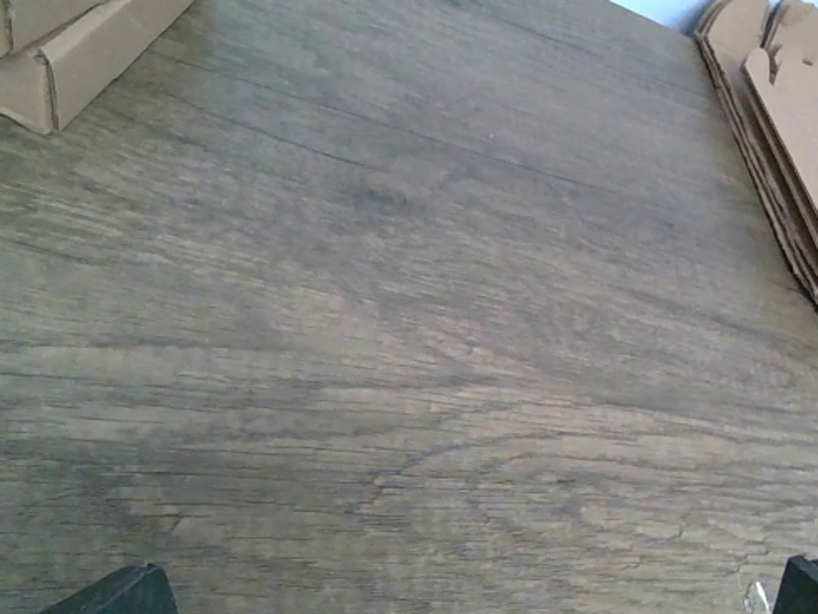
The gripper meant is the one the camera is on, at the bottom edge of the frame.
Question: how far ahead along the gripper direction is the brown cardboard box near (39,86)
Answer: 16.2 centimeters.

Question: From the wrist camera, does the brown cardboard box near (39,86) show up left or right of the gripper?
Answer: Hmm, left.

